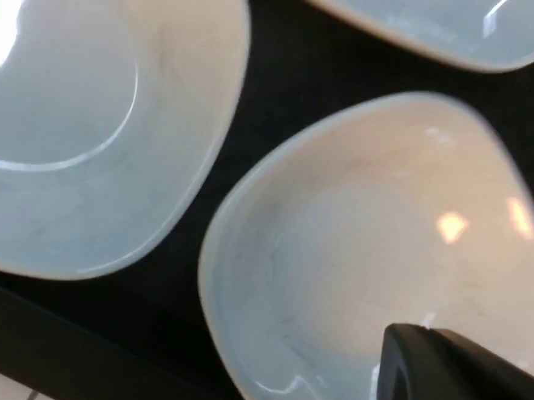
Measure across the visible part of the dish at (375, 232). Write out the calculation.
Real size ≈ 12.2 cm
Opposite edges: (211, 333), (531, 203)
Size in the image = √((531 - 211)² + (333 - 203)²) = 345 px
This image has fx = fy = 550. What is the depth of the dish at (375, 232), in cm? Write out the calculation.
Distance = focal length × real size / size in the image = 550 × 12.2 / 345 = 19.4 cm
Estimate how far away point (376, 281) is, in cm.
21.4
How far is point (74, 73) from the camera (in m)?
0.182
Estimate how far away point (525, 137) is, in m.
0.224
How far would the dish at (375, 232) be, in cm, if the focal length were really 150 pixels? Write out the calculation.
Distance = focal length × real size / size in the image = 150 × 12.2 / 345 = 5.3 cm
